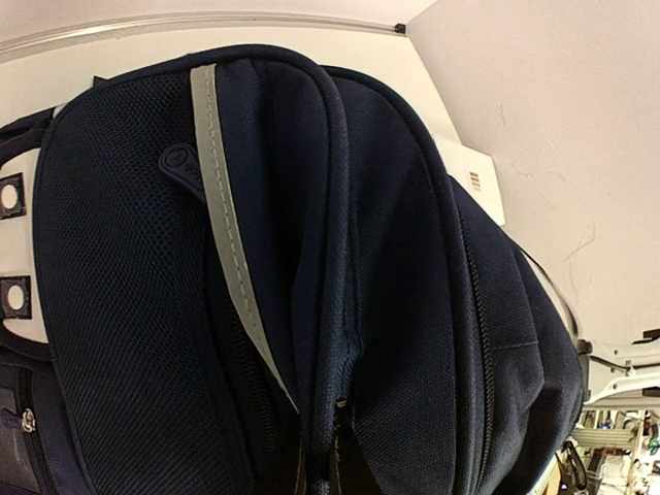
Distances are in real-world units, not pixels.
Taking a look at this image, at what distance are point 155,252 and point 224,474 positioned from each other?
77 millimetres

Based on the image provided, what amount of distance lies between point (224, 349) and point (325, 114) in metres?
0.075

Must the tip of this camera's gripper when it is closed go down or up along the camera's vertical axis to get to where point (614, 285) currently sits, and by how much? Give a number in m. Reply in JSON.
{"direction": "down", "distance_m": 0.044}

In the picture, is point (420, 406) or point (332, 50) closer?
point (420, 406)

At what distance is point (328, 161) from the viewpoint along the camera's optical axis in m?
0.090

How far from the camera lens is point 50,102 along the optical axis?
0.953 ft

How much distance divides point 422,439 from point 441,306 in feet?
0.125

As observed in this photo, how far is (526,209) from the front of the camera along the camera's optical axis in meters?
0.691

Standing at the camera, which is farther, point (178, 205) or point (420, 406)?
point (178, 205)

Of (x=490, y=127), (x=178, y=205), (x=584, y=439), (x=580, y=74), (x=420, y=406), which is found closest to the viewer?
(x=420, y=406)

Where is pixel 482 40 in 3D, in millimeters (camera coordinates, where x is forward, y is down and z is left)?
(620, -432, -347)

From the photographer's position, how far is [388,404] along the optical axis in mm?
87

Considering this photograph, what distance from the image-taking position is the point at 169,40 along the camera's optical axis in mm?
389

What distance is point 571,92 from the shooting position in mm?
524

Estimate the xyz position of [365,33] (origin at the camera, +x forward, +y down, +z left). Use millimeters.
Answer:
(624, -420, -90)

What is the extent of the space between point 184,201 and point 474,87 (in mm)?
759

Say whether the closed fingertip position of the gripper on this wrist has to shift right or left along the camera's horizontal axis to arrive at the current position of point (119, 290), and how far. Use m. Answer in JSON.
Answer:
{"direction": "left", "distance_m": 0.070}

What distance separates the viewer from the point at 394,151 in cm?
10.7

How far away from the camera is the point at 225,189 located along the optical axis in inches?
3.84

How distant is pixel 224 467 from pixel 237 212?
0.264 feet

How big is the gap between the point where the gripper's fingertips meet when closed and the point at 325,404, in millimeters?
22

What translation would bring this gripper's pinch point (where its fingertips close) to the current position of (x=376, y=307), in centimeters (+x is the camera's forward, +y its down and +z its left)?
(0.6, -3.2, -1.6)

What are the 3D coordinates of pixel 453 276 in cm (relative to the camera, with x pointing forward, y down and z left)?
(9.5, 1.0, -3.8)

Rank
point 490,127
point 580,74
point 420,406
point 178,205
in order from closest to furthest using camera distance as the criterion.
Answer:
point 420,406 → point 178,205 → point 580,74 → point 490,127

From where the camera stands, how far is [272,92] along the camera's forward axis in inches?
4.32

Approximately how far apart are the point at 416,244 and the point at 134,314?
93 millimetres
